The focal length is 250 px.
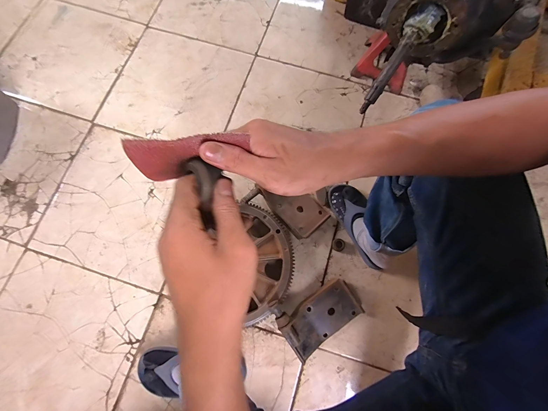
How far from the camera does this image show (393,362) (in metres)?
0.620

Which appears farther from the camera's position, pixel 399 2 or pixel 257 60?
pixel 257 60

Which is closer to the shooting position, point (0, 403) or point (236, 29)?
point (0, 403)

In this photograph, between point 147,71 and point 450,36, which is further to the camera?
point 147,71

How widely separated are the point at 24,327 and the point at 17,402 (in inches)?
6.66

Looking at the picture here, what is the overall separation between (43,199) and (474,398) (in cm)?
104.5

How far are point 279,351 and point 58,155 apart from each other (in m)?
0.848

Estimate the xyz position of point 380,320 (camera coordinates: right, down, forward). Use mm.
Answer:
(279, 300, 649)

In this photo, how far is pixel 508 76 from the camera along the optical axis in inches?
25.14

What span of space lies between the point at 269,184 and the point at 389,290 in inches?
24.26

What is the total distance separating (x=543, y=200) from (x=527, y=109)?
2.485ft

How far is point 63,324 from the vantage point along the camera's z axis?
0.645 m

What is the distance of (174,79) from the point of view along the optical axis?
32.30 inches

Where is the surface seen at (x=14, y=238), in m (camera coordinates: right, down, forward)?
(-0.721, 0.092, 0.695)

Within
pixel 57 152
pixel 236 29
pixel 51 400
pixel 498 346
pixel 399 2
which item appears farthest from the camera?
pixel 236 29

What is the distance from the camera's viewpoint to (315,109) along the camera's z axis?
0.810 meters

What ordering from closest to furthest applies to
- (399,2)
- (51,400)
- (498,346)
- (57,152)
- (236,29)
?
(498,346)
(399,2)
(51,400)
(57,152)
(236,29)

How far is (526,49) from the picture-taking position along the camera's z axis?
0.645 metres

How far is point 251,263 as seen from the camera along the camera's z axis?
178 mm

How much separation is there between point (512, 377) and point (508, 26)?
579 mm

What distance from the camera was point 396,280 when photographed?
2.197 feet

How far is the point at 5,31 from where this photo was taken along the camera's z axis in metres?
0.846

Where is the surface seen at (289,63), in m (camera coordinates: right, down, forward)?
(0.054, -0.482, 0.847)
